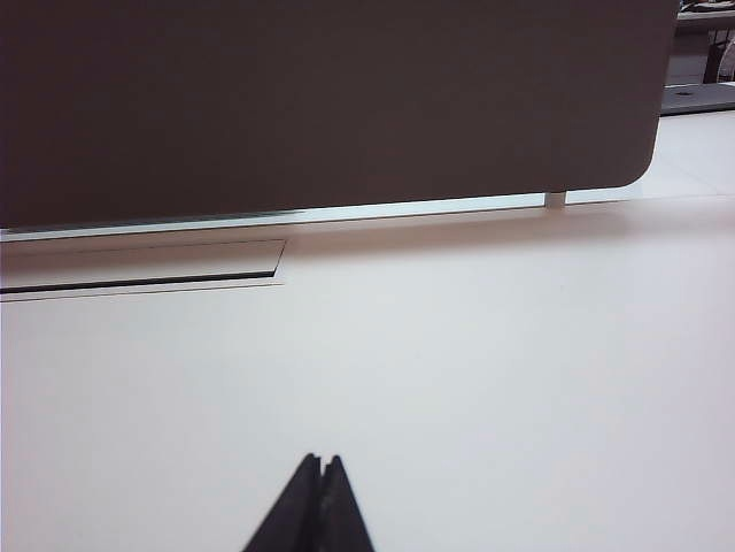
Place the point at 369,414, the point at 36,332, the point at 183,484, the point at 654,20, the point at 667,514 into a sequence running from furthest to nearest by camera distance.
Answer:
1. the point at 654,20
2. the point at 36,332
3. the point at 369,414
4. the point at 183,484
5. the point at 667,514

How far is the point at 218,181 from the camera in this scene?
1.963ft

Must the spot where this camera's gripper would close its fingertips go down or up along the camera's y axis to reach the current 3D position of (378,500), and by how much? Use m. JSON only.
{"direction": "down", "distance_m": 0.083}

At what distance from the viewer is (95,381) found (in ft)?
1.28

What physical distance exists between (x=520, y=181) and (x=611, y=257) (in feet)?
0.48

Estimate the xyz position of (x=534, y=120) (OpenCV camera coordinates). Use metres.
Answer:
(0.174, -0.167, 0.568)

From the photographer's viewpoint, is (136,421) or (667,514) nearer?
(667,514)

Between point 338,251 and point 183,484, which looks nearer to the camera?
point 183,484

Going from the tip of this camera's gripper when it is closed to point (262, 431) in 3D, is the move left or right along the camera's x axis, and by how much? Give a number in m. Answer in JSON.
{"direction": "left", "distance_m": 0.062}

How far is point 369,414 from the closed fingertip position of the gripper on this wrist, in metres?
0.25

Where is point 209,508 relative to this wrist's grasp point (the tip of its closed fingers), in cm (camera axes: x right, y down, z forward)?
(-7.9, 8.9, 18.6)

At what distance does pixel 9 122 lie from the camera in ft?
1.83

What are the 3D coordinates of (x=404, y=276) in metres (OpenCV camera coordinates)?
(0.030, 0.002, 0.505)

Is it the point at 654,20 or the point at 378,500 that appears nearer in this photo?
the point at 378,500

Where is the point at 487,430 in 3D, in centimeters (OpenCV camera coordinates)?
(6.9, 9.5, 31.9)

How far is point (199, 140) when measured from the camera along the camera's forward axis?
0.57 metres

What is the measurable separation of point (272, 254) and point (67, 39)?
0.29 meters

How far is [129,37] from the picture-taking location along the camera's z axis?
51.3 cm

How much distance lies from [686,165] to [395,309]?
1.836 feet

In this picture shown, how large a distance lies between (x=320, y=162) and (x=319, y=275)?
145 mm

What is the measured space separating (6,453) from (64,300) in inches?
8.15

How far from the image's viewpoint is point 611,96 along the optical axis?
1.826ft

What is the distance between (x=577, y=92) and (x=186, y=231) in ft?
1.55

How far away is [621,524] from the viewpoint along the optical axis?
257 mm

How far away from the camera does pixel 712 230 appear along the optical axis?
1.813 ft

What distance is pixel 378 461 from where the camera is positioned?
0.995ft

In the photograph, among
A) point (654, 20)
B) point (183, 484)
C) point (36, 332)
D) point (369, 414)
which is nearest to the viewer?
point (183, 484)
